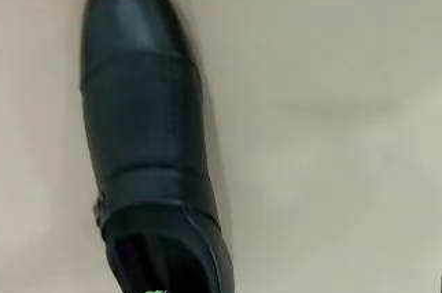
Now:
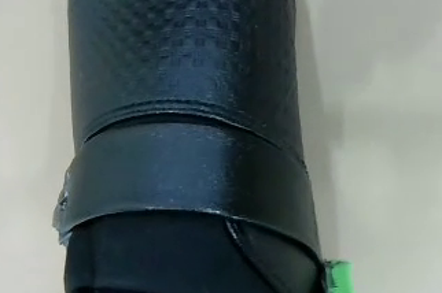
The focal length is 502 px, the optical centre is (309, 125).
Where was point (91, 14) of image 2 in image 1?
[105, 114]
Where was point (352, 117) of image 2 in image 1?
[232, 154]
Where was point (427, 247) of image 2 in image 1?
[277, 224]
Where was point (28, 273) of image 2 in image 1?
[42, 247]
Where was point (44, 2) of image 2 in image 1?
[59, 86]
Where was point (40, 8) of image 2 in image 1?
[56, 90]
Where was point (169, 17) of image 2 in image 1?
[146, 121]
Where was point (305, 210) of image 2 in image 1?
[205, 203]
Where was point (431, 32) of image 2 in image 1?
[274, 110]
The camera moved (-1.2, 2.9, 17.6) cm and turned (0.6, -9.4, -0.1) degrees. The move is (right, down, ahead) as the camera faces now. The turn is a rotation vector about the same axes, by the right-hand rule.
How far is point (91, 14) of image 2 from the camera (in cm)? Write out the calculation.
Match in image 1: (105, 114)
Lens distortion: too large to triangulate
Depth by eye: about 13.6 cm
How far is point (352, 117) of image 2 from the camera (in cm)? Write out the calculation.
Match in image 1: (232, 154)
Lens distortion: small
Corrected for the turn = (232, 154) rotated by (-0.6, 9.4, 0.1) degrees = (315, 159)
Disparity in y = 159 - 117 = 42 px
Pixels from centre = 159 - 125 = 34 px
Depth = (focal length * move down - pixels from centre * move ahead) / disparity = (502 * 2.9 - 34 * 17.6) / 42 = (1455.8 - 598.4) / 42 = 857.4 / 42 = 20.4 cm
